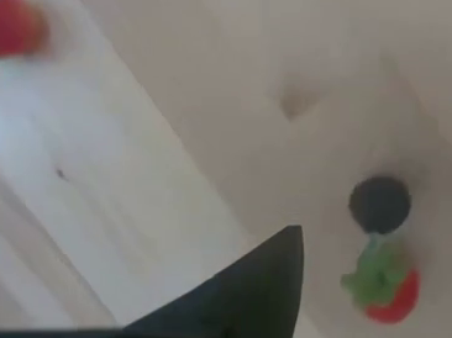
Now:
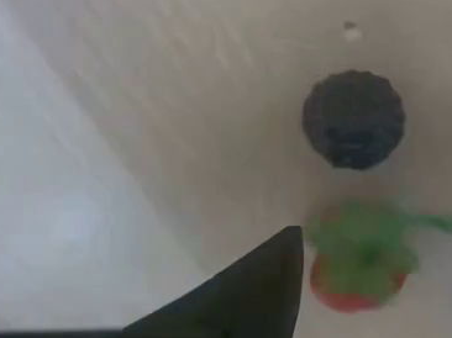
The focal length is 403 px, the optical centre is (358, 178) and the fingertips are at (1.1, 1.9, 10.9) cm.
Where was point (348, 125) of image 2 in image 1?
[378, 207]
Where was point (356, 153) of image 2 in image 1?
[384, 223]
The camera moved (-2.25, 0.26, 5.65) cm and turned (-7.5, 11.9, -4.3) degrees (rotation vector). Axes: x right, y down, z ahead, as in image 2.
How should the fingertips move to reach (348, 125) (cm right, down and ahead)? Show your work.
Same point in image 1: (378, 207)
Lens distortion: small
Corrected for the turn = (378, 207) rotated by (7.5, -11.9, 4.3) degrees = (293, 152)
Disparity in x = 293 - 348 = -55 px
Pixels from centre = 293 - 358 = -65 px
Depth = (focal length * move right - pixels from centre * move ahead) / disparity = (403 * (-2.25) - (-65) * 5.65) / (-55) = (-906.75 - (-367.25)) / (-55) = -539.5 / (-55) = 9.8 cm
Right of the camera = (x - centre x) * depth / focal length = (348 - 358) * 9.8 / 403 = -0.2 cm
Down from the camera = (y - centre y) * depth / focal length = (125 - 178) * 9.8 / 403 = -1.3 cm
Offset = (right, down, depth) - fingertips = (-0.2, -1.3, 9.8) - (1.1, 1.9, 10.9) = (-1.3, -3.2, -1.1) cm
Between the fingers? no
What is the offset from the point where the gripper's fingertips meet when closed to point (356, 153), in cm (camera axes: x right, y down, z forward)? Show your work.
Same point in image 1: (384, 223)
Lens distortion: small
Corrected for the turn = (384, 223) rotated by (7.5, -11.9, 4.3) degrees = (298, 169)
Disparity in x = 298 - 356 = -58 px
Pixels from centre = 298 - 358 = -60 px
Depth = (focal length * move right - pixels from centre * move ahead) / disparity = (403 * (-2.25) - (-60) * 5.65) / (-58) = (-906.75 - (-339)) / (-58) = -567.75 / (-58) = 9.8 cm
Right of the camera = (x - centre x) * depth / focal length = (356 - 358) * 9.8 / 403 = 0.0 cm
Down from the camera = (y - centre y) * depth / focal length = (153 - 178) * 9.8 / 403 = -0.6 cm
Offset = (right, down, depth) - fingertips = (0.0, -0.6, 9.8) - (1.1, 1.9, 10.9) = (-1.1, -2.5, -1.1) cm
Between the fingers? no
